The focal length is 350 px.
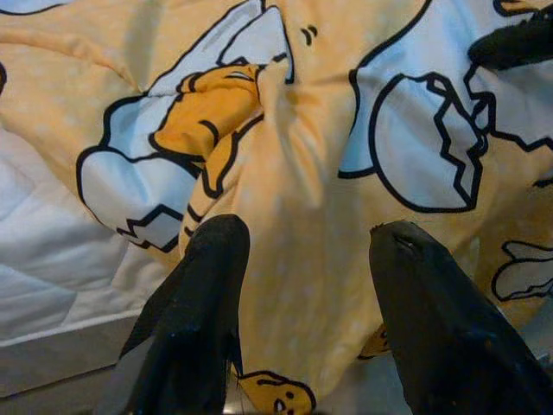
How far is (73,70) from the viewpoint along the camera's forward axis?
32.3 centimetres

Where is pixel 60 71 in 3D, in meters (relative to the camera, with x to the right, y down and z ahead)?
(-0.200, -0.126, 0.319)

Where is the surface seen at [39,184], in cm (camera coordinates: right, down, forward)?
(-22.6, -2.3, 33.0)

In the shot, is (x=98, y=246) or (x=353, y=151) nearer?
(x=353, y=151)

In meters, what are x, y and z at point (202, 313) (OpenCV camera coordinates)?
(-0.014, 0.018, 0.063)

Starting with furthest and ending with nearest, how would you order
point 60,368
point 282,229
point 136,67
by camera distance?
point 60,368, point 136,67, point 282,229

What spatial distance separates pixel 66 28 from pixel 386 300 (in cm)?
42.4

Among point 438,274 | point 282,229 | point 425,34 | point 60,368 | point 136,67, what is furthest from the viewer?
point 60,368

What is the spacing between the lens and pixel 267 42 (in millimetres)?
336

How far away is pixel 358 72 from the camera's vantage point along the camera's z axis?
275mm

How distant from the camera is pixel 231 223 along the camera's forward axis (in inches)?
3.72

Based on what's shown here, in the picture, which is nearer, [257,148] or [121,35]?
[257,148]

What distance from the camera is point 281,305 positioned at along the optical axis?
0.984ft

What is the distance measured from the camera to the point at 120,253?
0.33m

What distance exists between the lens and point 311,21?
33.3cm

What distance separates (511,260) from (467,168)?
27.8cm

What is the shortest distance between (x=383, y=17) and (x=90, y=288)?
37.5cm

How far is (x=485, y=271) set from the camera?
1.688ft

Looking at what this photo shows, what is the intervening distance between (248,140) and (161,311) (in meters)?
0.22

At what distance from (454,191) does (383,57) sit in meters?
0.13

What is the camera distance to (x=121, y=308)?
0.37m

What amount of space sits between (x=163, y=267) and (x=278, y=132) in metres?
0.18

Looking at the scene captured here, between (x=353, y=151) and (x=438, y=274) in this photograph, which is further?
(x=353, y=151)
